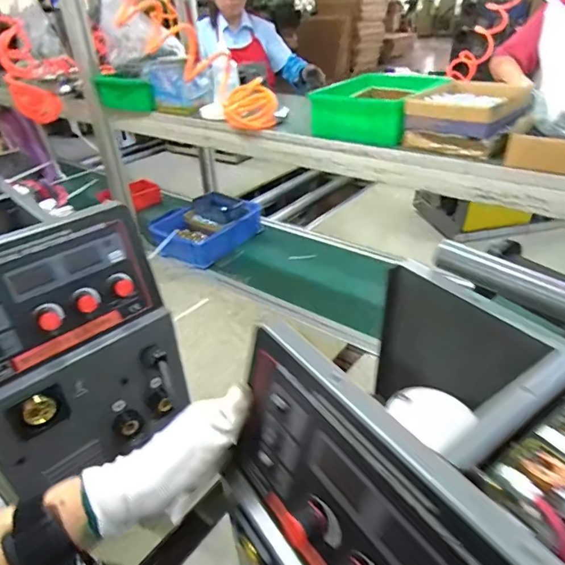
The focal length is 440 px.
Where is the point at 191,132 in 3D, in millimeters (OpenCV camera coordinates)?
(-237, -390, 1137)

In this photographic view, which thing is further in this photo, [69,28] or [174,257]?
[174,257]

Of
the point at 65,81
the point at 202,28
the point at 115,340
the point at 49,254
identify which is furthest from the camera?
the point at 202,28

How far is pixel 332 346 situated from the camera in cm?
93.6

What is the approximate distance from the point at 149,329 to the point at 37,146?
1764 millimetres

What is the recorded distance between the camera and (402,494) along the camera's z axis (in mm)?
226

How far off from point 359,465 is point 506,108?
55.6cm

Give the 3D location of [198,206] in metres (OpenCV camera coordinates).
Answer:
(-0.264, -0.239, 1.379)

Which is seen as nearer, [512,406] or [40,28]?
[512,406]

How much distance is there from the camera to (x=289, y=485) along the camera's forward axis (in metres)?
0.314

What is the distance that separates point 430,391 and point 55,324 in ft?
1.302

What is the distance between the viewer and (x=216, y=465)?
371 mm

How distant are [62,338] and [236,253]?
801mm

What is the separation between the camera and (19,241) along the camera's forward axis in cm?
46.2

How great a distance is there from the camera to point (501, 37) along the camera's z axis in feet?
4.650

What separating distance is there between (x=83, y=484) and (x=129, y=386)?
0.898ft

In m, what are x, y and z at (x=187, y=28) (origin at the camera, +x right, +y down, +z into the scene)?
(-0.187, -0.503, 0.866)

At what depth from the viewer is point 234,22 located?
1.886m

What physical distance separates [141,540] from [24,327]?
34.0 cm

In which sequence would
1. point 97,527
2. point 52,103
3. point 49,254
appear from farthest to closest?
point 52,103 → point 49,254 → point 97,527

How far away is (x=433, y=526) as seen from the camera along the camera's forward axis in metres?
0.212

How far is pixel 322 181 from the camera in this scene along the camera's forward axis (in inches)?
74.87

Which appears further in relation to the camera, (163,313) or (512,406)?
(163,313)
